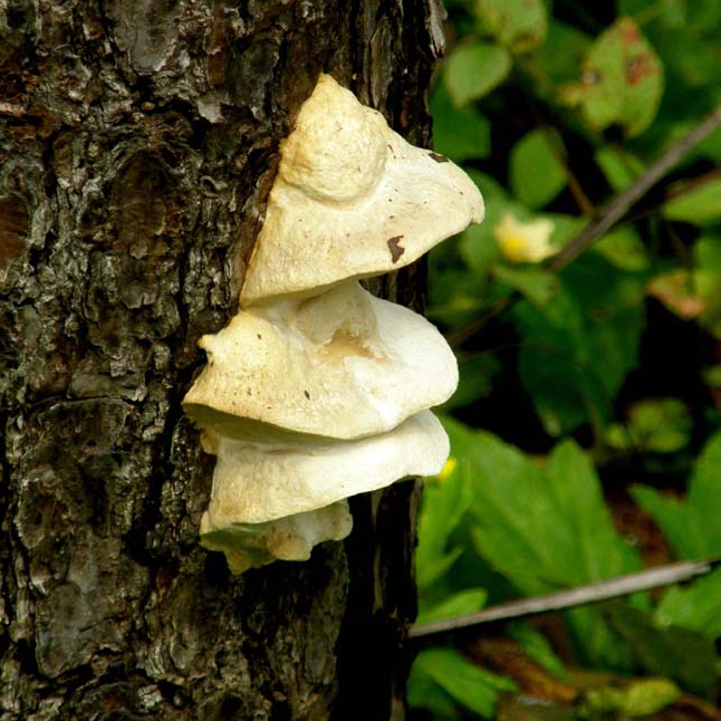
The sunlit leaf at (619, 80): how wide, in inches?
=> 1.9 in
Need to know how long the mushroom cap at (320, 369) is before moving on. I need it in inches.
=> 3.5 in
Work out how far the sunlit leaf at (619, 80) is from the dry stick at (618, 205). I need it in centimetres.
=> 14.5 cm
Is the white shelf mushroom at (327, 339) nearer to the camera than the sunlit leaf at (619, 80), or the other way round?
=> the white shelf mushroom
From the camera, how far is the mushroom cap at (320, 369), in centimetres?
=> 54.3 cm
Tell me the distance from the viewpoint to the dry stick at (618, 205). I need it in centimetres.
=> 82.3 cm
